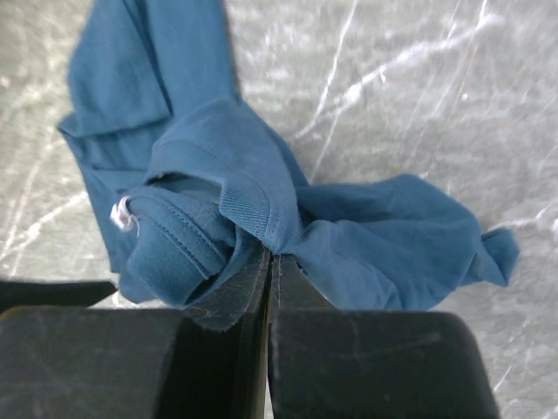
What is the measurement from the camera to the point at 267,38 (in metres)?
0.353

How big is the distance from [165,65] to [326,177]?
20.4 centimetres

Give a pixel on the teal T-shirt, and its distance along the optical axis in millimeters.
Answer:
[366,236], 254 millimeters

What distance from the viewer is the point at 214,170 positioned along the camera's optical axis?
5.88 inches

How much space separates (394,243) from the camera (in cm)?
26.1

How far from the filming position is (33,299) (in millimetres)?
199

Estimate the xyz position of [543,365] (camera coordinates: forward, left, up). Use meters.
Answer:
(0.295, -0.224, -0.137)

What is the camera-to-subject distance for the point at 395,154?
1.067ft

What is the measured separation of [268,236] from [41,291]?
6.37 inches

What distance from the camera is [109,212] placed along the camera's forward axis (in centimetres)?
36.7

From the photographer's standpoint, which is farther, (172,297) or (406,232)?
(406,232)

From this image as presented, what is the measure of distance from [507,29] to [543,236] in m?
0.192

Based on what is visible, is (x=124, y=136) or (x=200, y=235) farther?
(x=124, y=136)

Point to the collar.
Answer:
[122,214]

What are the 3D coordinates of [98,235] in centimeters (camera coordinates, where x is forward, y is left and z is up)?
(37.3, 20.6, -3.0)

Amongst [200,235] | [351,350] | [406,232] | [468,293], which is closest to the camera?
[351,350]

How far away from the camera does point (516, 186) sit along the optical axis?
30.6cm

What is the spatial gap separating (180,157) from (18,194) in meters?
0.350

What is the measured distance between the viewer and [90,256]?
0.373 m
